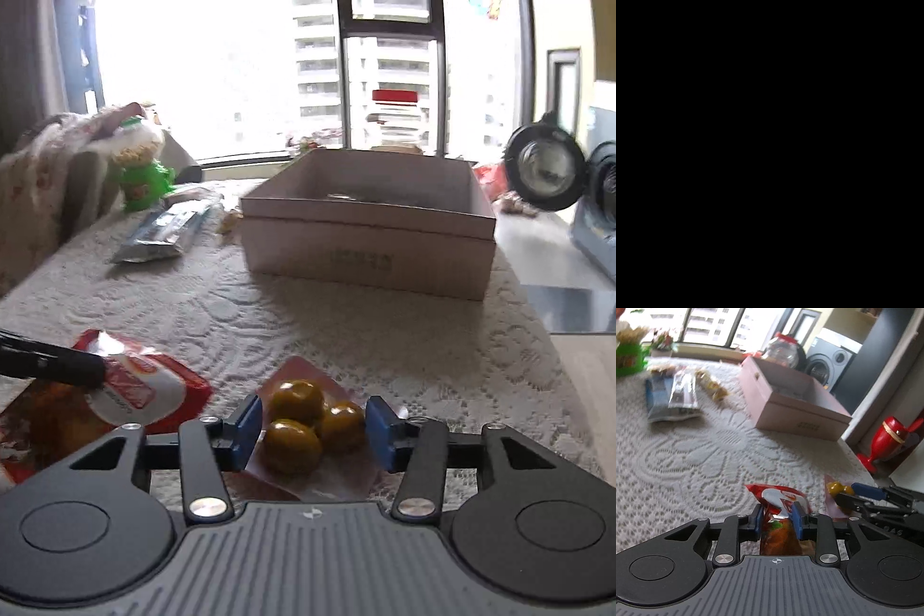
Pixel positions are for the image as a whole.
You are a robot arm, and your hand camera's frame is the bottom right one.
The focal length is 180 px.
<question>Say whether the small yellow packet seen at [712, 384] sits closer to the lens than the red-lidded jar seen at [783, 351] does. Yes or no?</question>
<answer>Yes</answer>
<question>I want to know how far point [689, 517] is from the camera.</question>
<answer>About 146mm from the camera.</answer>
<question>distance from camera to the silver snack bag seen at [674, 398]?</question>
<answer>Somewhere near 222mm.</answer>
